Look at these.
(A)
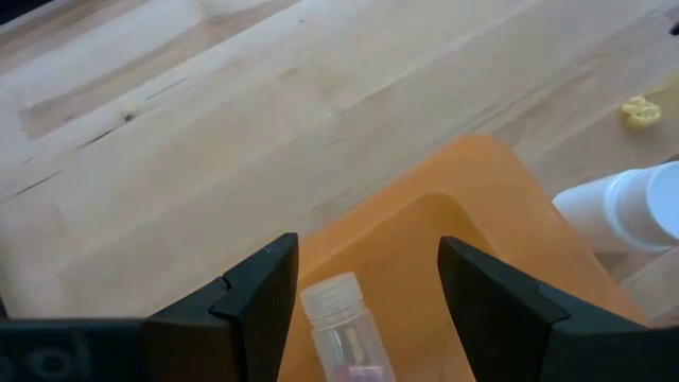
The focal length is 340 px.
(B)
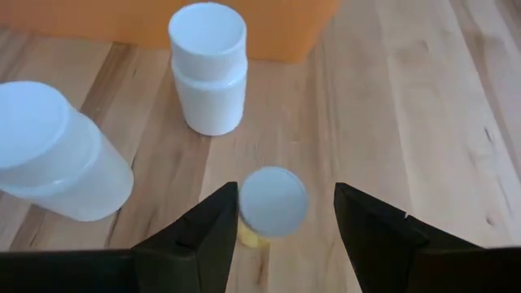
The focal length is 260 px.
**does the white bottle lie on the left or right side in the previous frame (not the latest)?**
right

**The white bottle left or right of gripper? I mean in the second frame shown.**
left

